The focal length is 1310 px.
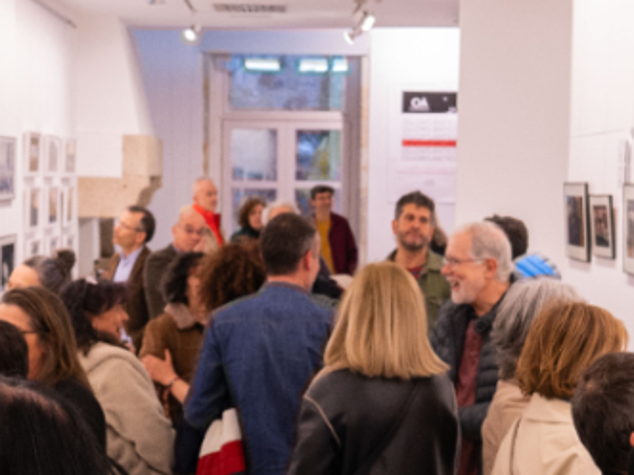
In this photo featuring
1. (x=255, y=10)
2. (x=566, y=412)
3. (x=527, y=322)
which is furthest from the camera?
(x=255, y=10)

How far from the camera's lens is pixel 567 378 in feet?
12.5

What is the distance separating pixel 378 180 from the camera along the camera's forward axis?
655 inches

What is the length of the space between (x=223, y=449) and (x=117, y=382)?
528 millimetres

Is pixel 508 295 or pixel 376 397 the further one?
pixel 508 295

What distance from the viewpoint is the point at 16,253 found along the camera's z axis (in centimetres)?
1164

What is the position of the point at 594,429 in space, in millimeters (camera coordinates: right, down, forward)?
(626, 435, 2935)

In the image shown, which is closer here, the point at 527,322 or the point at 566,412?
the point at 566,412

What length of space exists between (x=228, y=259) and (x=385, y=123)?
36.3ft

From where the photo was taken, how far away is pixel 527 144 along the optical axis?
37.3 feet

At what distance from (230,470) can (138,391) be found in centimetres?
54

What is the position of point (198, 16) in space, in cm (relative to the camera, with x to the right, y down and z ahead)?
(-135, -250, 1511)

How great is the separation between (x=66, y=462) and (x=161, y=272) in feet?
17.8

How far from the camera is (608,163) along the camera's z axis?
860 cm

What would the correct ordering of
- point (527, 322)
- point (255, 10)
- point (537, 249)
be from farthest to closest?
point (255, 10)
point (537, 249)
point (527, 322)

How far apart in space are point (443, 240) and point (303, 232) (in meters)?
3.79

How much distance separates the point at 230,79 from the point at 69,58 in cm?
481

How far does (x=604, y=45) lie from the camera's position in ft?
28.7

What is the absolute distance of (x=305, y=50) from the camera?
64.0ft

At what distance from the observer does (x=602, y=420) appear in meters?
2.91

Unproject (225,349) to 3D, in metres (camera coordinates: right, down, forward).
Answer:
(-0.34, 0.41, 4.78)

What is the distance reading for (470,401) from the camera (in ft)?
18.5

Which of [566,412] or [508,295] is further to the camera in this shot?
[508,295]
